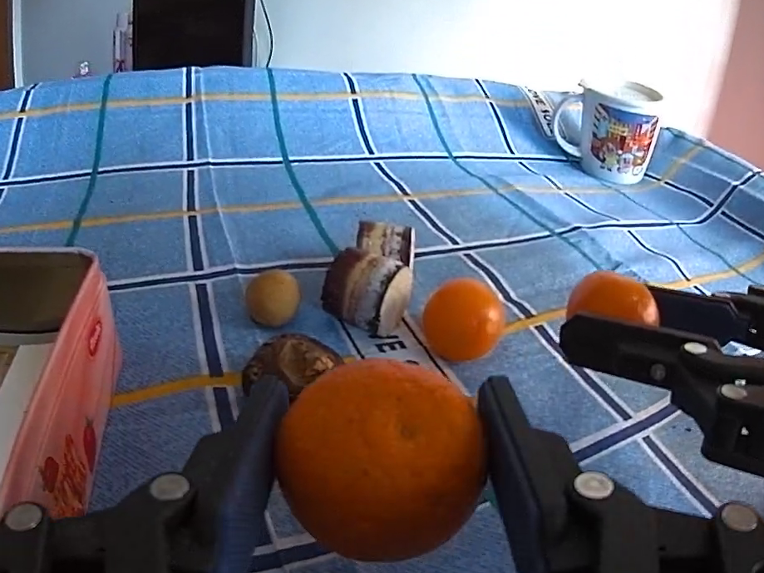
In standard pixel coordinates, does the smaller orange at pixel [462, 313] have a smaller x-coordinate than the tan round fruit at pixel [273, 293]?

no

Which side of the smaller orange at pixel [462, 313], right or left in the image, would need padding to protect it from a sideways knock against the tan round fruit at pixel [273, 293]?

left

